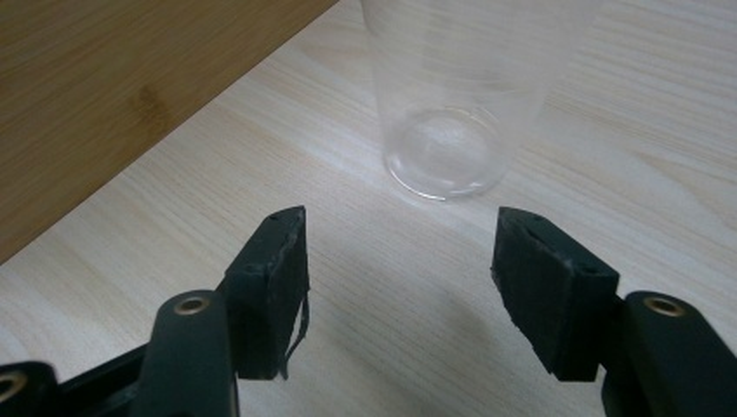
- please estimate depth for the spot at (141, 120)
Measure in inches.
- Approx. 5.9 in.
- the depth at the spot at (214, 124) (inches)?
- Approx. 6.5 in.
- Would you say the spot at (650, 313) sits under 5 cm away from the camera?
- No.
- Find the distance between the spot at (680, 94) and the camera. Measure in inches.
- Approx. 6.3 in.
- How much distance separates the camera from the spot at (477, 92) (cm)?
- Approx. 9.3 cm.
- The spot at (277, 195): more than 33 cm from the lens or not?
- No.
